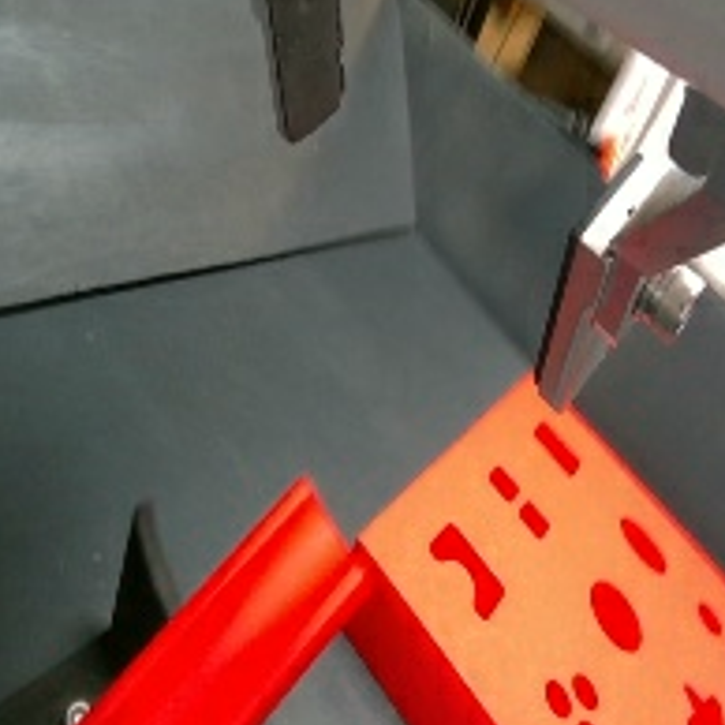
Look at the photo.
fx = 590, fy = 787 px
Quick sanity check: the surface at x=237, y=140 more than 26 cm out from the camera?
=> Yes
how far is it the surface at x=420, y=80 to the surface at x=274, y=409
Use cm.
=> Roughly 35.6 cm in a straight line.
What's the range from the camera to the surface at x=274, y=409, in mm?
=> Its depth is about 399 mm.
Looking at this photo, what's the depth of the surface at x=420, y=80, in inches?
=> Depth: 24.3 in.
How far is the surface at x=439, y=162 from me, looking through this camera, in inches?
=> About 24.1 in.
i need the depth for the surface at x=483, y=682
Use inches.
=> 11.0 in from the camera.
